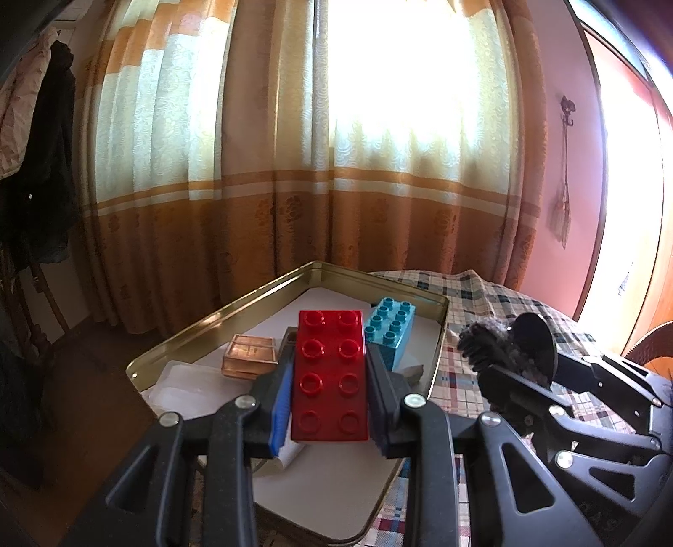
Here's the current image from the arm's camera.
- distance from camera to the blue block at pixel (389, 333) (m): 0.18
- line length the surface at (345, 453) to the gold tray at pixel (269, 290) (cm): 20
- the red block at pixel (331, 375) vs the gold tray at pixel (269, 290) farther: gold tray
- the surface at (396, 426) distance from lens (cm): 7
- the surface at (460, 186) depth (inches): 24
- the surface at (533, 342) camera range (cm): 11
